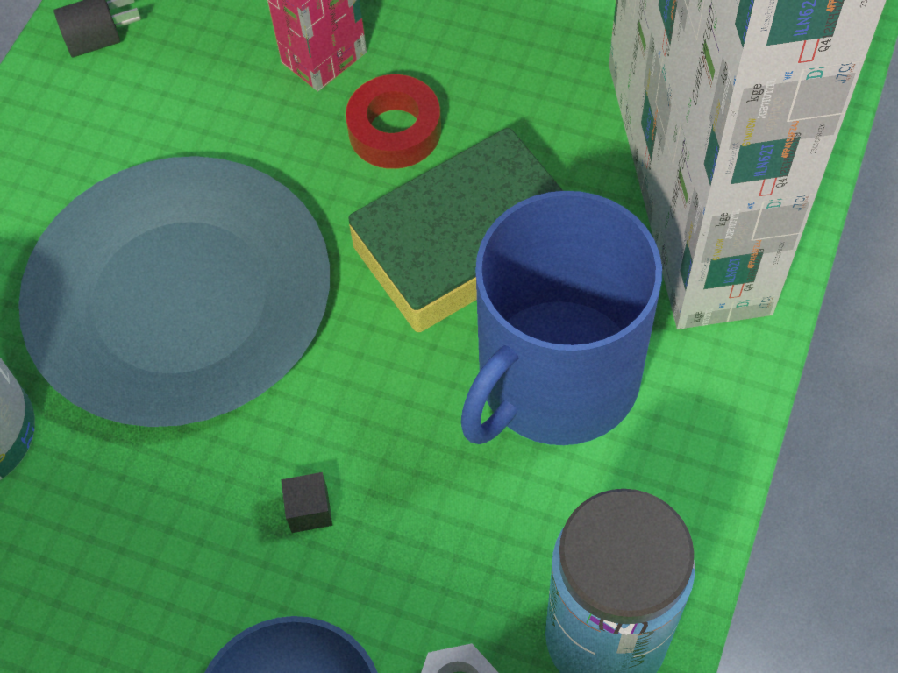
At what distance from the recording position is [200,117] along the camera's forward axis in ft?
2.840

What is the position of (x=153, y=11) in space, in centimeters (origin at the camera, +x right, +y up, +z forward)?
(-19.6, 21.5, 90.8)

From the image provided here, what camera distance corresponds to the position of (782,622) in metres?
1.440

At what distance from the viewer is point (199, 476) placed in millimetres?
751

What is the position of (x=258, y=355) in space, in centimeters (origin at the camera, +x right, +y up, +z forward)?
(-10.8, -1.1, 77.2)

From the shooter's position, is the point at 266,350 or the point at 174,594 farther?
the point at 266,350

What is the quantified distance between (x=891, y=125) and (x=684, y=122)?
1.144m

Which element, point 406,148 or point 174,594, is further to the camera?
point 406,148

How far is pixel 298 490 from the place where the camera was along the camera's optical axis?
72.1 cm

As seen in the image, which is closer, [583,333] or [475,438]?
[475,438]

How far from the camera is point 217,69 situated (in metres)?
0.883

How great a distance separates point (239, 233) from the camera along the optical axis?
2.683 ft

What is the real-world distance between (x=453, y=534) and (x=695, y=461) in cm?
13.8

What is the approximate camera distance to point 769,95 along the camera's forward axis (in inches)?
23.50

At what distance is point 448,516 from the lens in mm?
735

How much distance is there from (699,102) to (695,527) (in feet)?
0.743

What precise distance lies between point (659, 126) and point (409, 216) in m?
0.151

